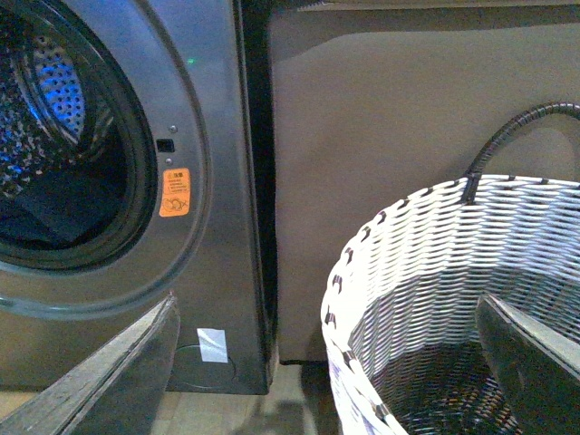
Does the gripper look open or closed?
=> The gripper is open.
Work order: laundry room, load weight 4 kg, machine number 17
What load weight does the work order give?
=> The load weight given is 4 kg.
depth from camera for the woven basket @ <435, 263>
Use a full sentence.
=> Along the camera's viewing axis, the woven basket @ <435, 263> is 412 mm out.
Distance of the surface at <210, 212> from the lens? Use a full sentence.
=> The z-distance from the camera to the surface at <210, 212> is 433 mm.
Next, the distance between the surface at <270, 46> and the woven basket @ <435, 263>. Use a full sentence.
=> Measured point to point, the surface at <270, 46> and the woven basket @ <435, 263> are 295 mm apart.
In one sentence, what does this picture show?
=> A robot gripper is in front of a large metal front-loading machine with dark blue fabric inside its round drum, next to a black and white woven basket.
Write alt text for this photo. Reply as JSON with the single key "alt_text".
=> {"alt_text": "Two gripper fingers in front of a metal front-loading machine and a black and white woven basket with a dark handle"}
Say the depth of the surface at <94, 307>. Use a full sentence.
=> The surface at <94, 307> has a depth from the camera of 539 mm.
